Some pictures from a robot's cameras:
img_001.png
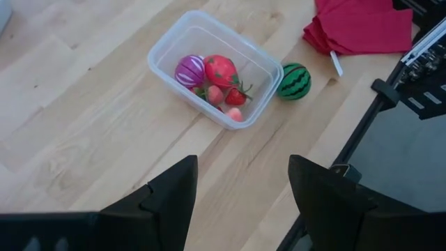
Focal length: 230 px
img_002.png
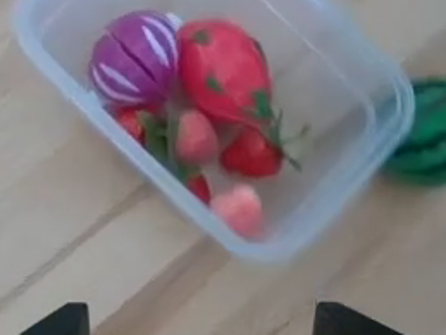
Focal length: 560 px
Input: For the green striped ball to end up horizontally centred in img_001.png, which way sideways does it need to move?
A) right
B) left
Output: B
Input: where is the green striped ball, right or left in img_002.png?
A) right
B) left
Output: A
